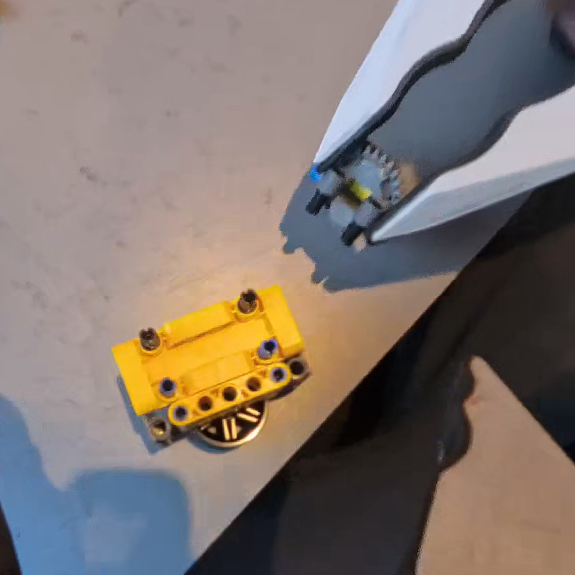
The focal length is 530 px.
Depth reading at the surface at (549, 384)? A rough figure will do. The camera sees the surface at (549, 384) at a depth of 12 in.
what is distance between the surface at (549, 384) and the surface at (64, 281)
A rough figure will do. The straight-line distance between the surface at (549, 384) and the surface at (64, 281) is 11 in.
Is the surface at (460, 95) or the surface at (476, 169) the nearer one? Between the surface at (460, 95) and the surface at (476, 169), the one closer to the camera is the surface at (476, 169).
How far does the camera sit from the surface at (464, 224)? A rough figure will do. The z-distance from the camera to the surface at (464, 224) is 9 in.
